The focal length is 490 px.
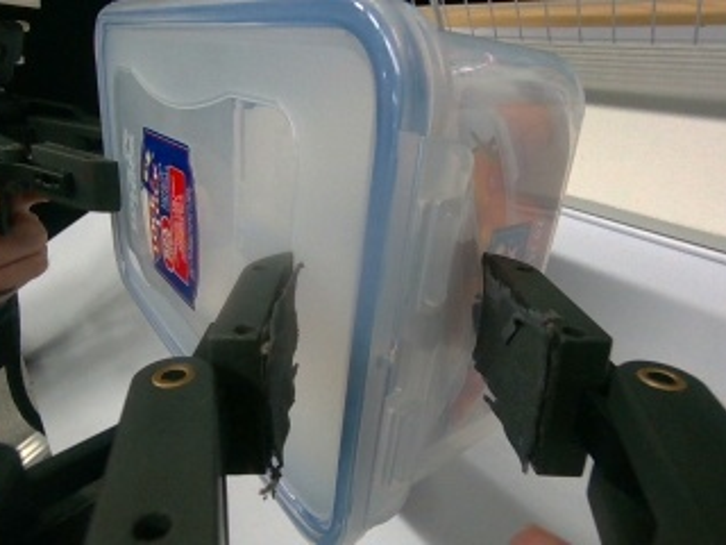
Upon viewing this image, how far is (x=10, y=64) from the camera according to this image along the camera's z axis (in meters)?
0.248

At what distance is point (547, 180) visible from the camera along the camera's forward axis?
126 mm

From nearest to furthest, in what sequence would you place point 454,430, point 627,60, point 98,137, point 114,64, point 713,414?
point 713,414, point 454,430, point 114,64, point 98,137, point 627,60

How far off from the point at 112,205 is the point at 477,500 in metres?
0.195

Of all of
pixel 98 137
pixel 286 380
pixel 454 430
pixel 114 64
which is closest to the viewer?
pixel 286 380

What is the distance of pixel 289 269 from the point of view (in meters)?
0.098

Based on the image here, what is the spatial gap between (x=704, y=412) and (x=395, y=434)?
5.4 cm

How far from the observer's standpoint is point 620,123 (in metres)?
0.287

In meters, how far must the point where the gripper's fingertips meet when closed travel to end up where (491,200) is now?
0.033

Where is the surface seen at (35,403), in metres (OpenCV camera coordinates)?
(-0.223, 0.089, 0.322)

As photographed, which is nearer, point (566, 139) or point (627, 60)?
point (566, 139)

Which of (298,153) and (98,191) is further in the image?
(98,191)

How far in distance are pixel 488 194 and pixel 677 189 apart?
0.187 metres

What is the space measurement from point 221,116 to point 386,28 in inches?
2.86

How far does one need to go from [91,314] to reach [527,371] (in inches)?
14.87

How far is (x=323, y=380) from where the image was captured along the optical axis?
0.317 ft

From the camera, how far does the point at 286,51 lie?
3.60 inches

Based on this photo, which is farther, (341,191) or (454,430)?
(454,430)

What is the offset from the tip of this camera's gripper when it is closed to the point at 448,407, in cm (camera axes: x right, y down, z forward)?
(1.8, 2.7, 0.9)

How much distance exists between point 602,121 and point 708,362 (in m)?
0.157

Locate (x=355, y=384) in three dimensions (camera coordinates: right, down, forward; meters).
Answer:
(-0.002, 0.021, 0.091)

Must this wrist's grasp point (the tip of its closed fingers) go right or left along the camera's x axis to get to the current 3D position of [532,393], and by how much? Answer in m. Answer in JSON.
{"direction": "right", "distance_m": 0.023}

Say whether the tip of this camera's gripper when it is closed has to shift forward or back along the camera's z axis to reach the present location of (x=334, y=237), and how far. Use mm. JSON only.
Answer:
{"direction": "back", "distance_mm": 22}

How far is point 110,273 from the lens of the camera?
408 millimetres

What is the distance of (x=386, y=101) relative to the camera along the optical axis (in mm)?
75

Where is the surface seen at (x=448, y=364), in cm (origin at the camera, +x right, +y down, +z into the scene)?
(1.9, 2.0, 11.0)

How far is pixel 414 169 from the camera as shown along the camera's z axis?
0.257ft
